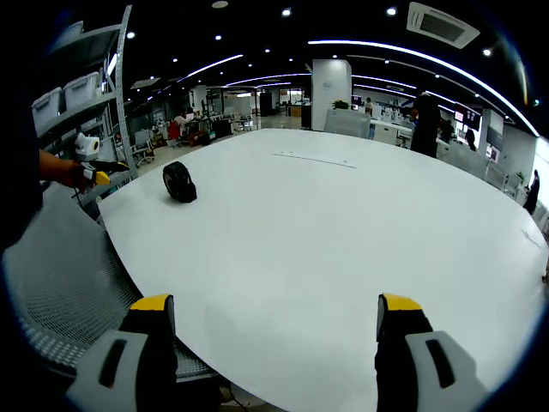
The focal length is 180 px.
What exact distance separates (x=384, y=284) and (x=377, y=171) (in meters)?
0.431

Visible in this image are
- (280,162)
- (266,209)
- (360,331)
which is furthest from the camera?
(280,162)

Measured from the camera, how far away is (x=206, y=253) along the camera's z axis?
0.818 feet

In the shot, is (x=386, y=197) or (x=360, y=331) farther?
(x=386, y=197)

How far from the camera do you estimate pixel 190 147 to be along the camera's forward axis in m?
4.090

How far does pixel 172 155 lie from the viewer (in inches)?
142.29

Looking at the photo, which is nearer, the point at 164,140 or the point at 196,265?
the point at 196,265

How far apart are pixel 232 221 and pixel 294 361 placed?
244 millimetres

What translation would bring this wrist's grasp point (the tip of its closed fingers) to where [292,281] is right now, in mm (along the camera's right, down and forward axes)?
(14, 22, 84)

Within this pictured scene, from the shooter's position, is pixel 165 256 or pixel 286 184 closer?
pixel 165 256

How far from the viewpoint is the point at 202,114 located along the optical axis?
4469mm

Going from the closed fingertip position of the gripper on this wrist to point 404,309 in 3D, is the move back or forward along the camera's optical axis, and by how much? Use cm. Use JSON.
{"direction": "back", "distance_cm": 6.5}

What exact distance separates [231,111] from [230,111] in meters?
0.029

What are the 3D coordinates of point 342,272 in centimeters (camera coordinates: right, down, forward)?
(8.4, 7.7, 21.4)

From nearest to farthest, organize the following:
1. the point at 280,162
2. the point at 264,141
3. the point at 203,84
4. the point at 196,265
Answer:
the point at 196,265
the point at 280,162
the point at 264,141
the point at 203,84

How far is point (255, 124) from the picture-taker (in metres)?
5.161

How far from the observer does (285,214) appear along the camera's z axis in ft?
1.068

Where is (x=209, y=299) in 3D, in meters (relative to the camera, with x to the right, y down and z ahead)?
(-0.080, 0.102, 0.187)

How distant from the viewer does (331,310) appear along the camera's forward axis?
17.2cm

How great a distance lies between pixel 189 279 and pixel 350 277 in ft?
0.686

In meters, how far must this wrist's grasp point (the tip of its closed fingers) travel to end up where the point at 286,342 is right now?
0.068

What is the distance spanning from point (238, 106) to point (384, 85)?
17.323 ft

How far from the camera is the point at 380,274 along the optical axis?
204mm

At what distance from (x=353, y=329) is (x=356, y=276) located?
73 millimetres

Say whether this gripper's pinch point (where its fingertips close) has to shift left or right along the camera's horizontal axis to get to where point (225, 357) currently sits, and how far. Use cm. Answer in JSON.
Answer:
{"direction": "left", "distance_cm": 5.4}

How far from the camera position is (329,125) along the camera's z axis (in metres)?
1.563

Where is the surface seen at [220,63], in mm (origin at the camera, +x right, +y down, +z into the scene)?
(-1753, -4632, 4049)
